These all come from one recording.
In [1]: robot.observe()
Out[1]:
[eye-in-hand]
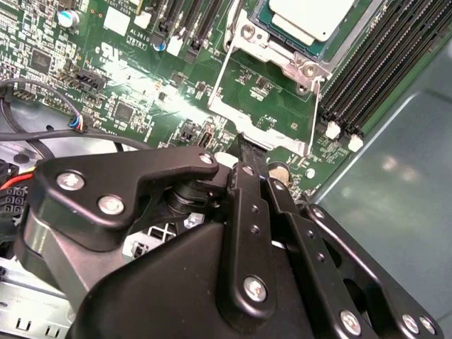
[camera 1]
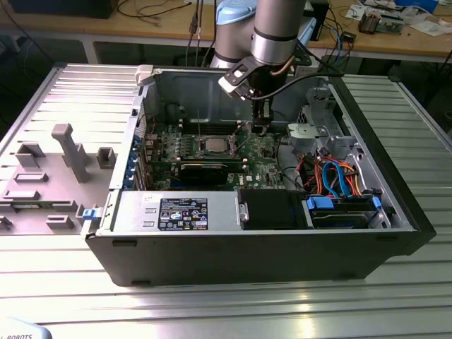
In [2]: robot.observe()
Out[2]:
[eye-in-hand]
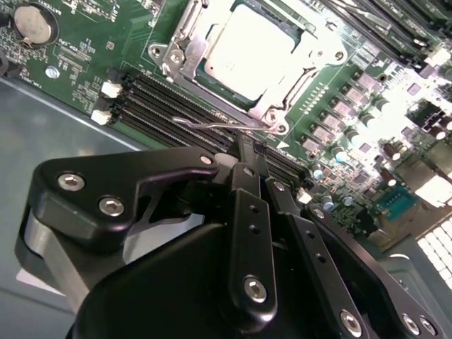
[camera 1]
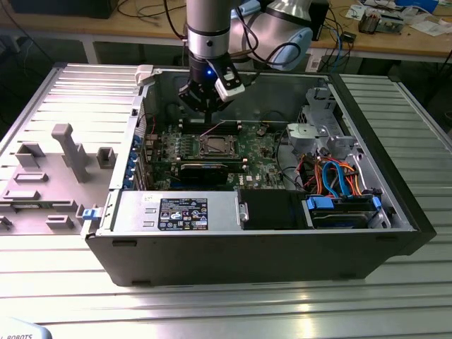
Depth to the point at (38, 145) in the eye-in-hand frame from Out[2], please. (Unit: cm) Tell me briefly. 17.5 cm from the camera.
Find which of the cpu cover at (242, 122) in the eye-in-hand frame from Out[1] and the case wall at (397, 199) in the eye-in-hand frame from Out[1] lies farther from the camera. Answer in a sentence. It's the cpu cover.
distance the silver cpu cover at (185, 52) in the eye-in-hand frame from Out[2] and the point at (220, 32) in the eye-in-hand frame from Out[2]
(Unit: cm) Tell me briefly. Roughly 2.3 cm.
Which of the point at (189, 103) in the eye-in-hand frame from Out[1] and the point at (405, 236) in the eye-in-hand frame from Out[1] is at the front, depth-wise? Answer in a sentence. The point at (405, 236) in the eye-in-hand frame from Out[1] is nearer the lens.
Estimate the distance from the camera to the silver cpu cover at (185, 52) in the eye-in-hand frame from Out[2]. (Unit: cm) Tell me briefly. About 16.2 cm.
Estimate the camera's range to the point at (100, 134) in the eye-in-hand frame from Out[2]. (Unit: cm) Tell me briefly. About 19.0 cm.
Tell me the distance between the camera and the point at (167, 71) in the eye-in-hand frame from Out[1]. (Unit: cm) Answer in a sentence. The point at (167, 71) in the eye-in-hand frame from Out[1] sits about 18.3 cm away.
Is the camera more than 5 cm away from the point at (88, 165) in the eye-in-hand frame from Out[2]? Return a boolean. true
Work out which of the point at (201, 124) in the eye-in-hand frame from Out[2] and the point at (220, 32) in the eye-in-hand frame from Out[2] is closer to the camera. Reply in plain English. Should be the point at (220, 32) in the eye-in-hand frame from Out[2].
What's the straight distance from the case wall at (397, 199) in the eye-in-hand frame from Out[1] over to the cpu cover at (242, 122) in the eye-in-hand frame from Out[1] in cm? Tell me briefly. Somewhere around 10.8 cm.
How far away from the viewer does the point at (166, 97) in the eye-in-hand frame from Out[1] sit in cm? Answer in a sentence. The depth is 19.2 cm.
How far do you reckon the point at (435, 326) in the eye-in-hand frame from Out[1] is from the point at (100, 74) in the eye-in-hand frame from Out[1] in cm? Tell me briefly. About 20.8 cm, straight-line.
